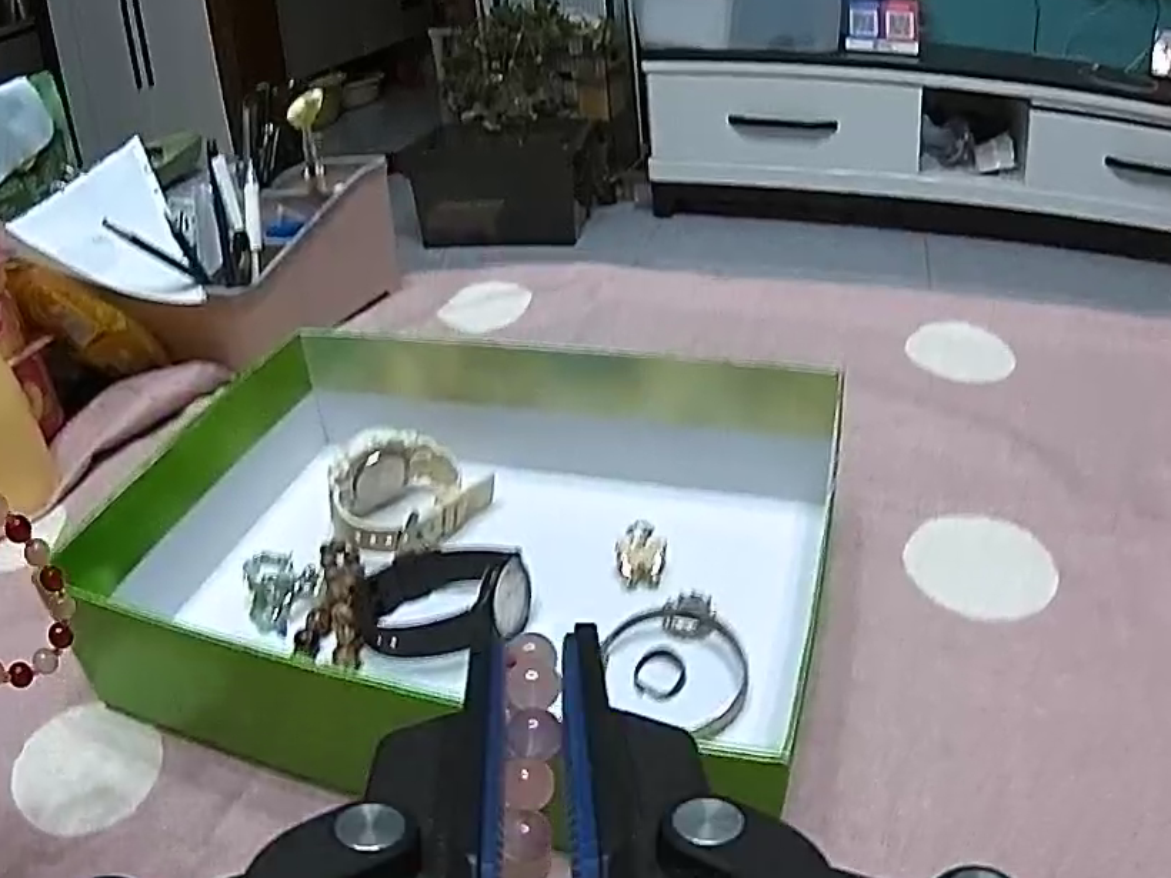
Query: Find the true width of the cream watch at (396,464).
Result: 3.0 in
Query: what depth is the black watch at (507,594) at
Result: 13.3 in
